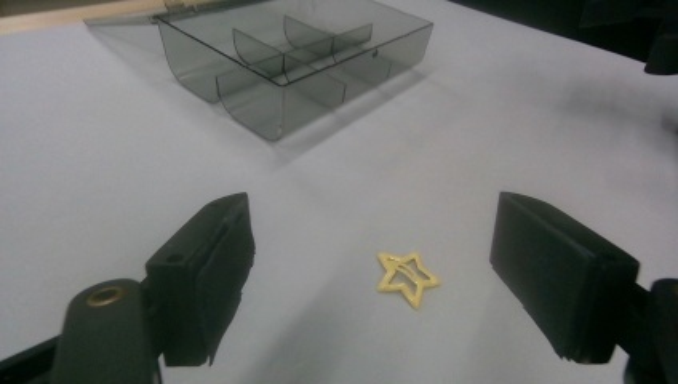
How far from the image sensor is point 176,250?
2.68 inches

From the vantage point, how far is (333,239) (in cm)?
17.5

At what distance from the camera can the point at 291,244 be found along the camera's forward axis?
0.170 m

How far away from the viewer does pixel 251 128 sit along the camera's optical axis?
228mm

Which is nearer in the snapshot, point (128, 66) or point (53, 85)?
point (53, 85)

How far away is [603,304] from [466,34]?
42.5cm

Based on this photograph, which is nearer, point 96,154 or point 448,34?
point 96,154

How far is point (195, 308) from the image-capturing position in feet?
0.213

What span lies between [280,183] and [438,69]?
22.2cm

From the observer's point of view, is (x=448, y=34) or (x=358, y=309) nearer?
(x=358, y=309)

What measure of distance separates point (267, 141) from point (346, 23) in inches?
7.59

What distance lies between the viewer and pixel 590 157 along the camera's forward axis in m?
0.260

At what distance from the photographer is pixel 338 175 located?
0.690 ft

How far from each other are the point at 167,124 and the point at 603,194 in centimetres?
29.2

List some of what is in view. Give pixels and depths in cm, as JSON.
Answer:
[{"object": "box", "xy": [290, 60], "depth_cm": 26.5}, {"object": "star clip", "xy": [408, 280], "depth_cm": 16.3}]

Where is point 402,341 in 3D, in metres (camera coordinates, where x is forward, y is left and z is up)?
(0.142, -0.026, -0.061)

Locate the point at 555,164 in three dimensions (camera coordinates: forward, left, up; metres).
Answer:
(0.248, -0.156, 0.020)

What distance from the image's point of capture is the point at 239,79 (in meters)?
0.207
